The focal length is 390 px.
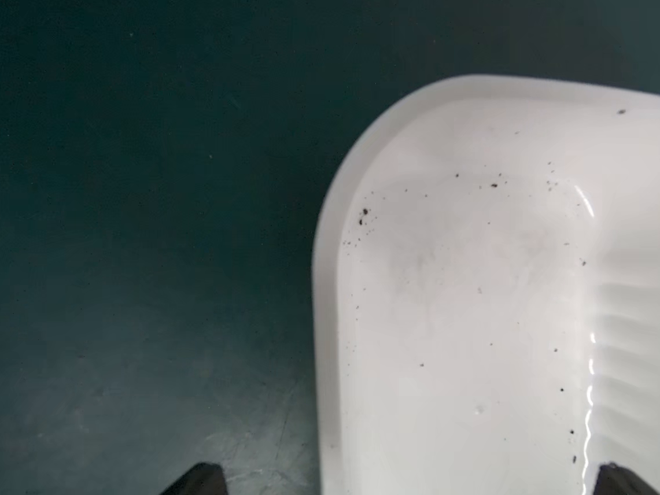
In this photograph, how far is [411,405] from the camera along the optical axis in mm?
167

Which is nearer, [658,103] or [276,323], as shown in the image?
[658,103]

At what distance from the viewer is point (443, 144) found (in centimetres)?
15.1

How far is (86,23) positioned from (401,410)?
17.1 cm

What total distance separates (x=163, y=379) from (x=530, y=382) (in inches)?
6.29

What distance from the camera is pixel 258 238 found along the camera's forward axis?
0.506 ft

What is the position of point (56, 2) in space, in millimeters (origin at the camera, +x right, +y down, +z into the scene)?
(-80, -70, 144)

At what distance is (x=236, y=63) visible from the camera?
151 mm

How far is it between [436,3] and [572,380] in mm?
180

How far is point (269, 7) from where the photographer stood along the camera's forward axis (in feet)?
0.499

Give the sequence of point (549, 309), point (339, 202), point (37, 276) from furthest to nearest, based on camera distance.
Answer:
point (549, 309)
point (37, 276)
point (339, 202)

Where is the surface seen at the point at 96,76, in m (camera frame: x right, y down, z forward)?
(-0.071, -0.050, 0.146)

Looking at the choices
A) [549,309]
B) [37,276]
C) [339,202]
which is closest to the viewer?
[339,202]

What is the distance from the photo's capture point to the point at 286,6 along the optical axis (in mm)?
153

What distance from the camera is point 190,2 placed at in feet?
0.488

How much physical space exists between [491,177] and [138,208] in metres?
0.137

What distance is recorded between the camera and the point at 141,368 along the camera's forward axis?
151 mm

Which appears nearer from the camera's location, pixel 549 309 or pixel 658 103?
pixel 658 103

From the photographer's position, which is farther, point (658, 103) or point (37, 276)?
point (37, 276)

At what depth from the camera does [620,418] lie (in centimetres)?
16.7

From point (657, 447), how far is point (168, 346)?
0.703ft

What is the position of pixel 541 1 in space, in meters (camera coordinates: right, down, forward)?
(0.097, -0.106, 0.168)
